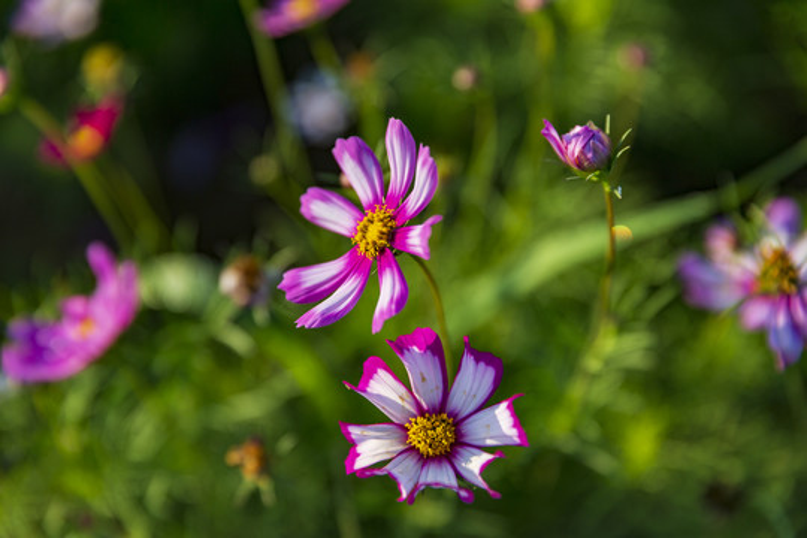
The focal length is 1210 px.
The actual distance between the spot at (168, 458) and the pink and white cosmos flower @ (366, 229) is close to 0.194 metres.
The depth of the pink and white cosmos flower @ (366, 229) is 0.372 metres.
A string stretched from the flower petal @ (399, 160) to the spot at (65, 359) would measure 0.186 metres.
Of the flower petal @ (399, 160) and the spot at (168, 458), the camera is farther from the spot at (168, 458).
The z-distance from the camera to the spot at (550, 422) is 0.485 metres.
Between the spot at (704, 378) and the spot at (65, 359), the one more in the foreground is the spot at (65, 359).
